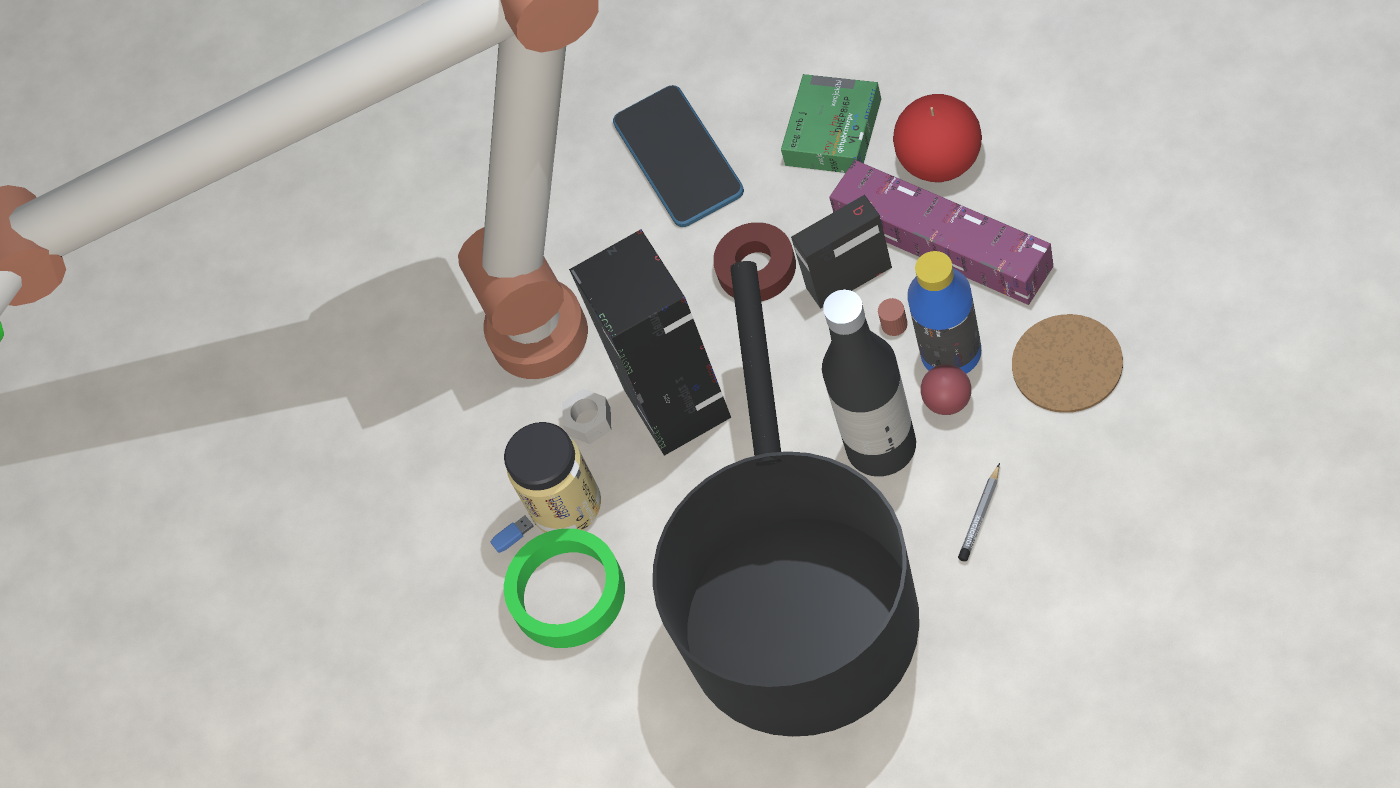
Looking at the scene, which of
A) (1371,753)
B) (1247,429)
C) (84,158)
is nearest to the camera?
(1371,753)

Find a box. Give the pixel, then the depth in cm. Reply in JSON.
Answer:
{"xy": [950, 232], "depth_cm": 209.7}

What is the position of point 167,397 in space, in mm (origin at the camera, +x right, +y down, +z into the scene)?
(-484, 3, 2219)

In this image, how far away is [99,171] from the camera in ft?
6.383

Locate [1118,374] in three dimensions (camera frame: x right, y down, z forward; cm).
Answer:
(35.0, -1.6, 204.1)

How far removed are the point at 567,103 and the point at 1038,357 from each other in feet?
1.734

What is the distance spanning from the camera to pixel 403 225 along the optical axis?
2.260 m

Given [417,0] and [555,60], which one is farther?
[417,0]

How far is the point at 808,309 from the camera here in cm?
213.4

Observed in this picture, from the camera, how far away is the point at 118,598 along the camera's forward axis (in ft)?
6.980

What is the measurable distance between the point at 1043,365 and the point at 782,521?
0.845 ft

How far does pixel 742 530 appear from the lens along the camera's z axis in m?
2.027

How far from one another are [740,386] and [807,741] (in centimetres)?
33.3

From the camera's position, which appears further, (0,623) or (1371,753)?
(0,623)

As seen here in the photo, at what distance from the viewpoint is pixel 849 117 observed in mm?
2188

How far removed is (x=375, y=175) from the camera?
229.4cm

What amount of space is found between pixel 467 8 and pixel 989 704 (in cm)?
67.6

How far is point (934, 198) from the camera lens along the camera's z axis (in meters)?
2.117
